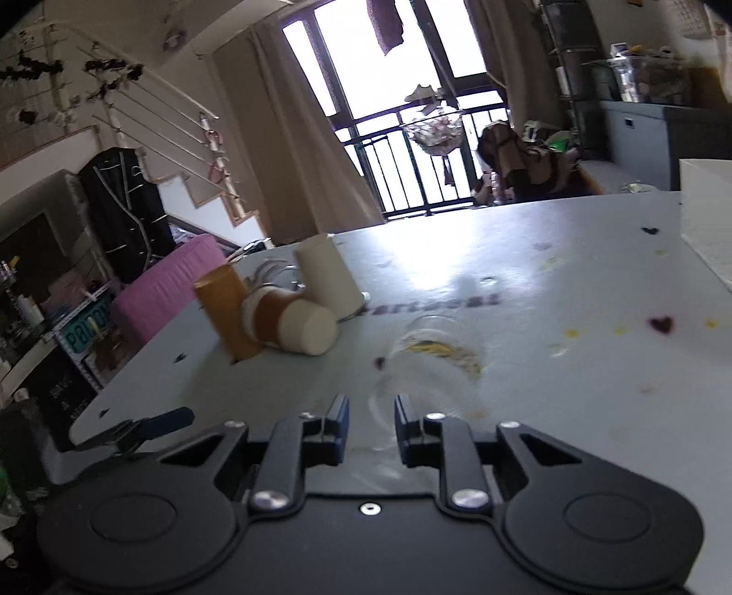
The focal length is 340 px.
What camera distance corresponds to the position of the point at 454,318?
355mm

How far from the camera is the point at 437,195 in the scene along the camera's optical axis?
2511 millimetres

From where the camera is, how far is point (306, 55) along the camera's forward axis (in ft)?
6.853

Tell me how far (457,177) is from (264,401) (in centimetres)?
245.7

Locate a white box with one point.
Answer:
[706,219]

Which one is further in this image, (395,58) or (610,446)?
(395,58)

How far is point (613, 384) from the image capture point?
0.699 ft

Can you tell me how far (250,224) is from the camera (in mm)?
2108

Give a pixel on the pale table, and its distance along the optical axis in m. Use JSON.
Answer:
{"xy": [571, 256], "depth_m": 0.380}

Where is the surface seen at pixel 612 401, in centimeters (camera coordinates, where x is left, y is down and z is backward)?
(-17.6, 6.3, -20.1)

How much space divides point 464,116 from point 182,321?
2.274m

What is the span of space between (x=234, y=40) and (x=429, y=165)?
1.996 m

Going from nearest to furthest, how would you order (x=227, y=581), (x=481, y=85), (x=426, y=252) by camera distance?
(x=227, y=581)
(x=426, y=252)
(x=481, y=85)

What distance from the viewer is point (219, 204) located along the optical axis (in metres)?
1.875

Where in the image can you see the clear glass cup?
(425, 361)

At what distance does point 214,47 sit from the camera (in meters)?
1.923

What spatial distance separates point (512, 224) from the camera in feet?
1.672

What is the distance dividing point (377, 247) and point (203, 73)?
2.797 meters

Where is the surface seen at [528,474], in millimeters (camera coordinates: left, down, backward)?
(-33, 33, -61)

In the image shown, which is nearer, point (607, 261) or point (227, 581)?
point (227, 581)
